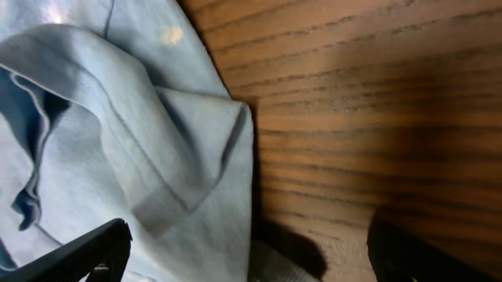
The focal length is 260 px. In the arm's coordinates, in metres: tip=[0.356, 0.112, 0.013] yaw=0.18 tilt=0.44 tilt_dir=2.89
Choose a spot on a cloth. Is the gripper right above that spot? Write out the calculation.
Cloth: at (126, 128)
Where the gripper would land: (257, 221)
Error right in the image ≈ -0.049 m
Error up in the image ≈ 0.036 m
Image right, in the arm's axes = (cos(yaw), sin(yaw)) = (cos(0.18), sin(0.18)) = (0.984, 0.179)
Image up, in the arm's axes = (-sin(yaw), cos(yaw)) = (-0.179, 0.984)
Move = error right × image right + error up × image up = -0.049 × (0.984, 0.179) + 0.036 × (-0.179, 0.984) = (-0.055, 0.027) m
Target = tip + move = (0.356, 0.112) + (-0.055, 0.027) = (0.301, 0.139) m
Distance to move = √((-0.055)² + 0.027²) = 0.061 m
Lined up (within 0.02 m)? 0.061 ≥ 0.02, so no
